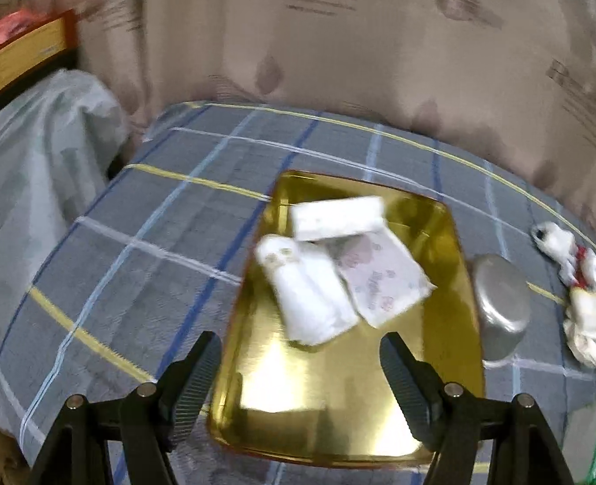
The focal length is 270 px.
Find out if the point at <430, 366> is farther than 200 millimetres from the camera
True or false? False.
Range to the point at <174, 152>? Roughly 34.7 centimetres.
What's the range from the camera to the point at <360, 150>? Roughly 37.5 centimetres.
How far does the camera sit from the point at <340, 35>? Roughly 32.6 centimetres.
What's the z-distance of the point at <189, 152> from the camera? Roughly 34.8 centimetres.
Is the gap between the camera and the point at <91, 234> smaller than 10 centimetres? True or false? False.
